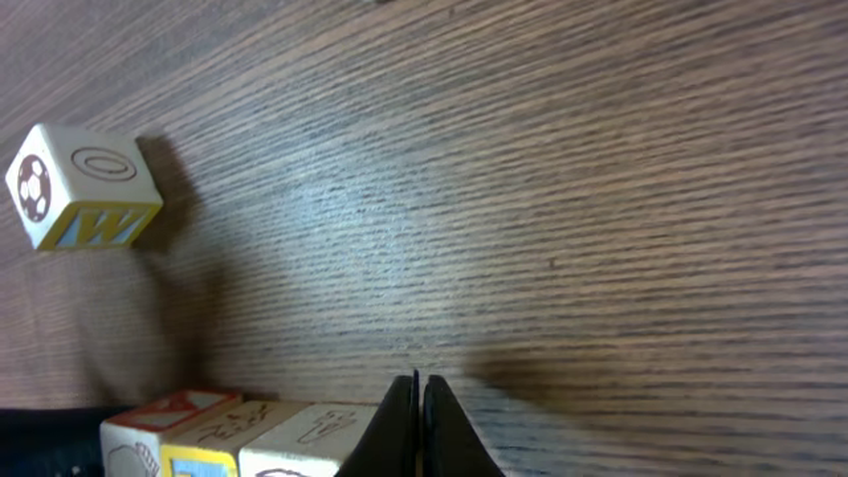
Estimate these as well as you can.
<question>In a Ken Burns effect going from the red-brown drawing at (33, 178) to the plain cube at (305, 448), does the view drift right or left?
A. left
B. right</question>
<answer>B</answer>
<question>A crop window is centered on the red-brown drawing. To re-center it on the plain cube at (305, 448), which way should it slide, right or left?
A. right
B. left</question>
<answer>A</answer>
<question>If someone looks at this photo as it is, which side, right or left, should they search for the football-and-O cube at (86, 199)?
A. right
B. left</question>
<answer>B</answer>
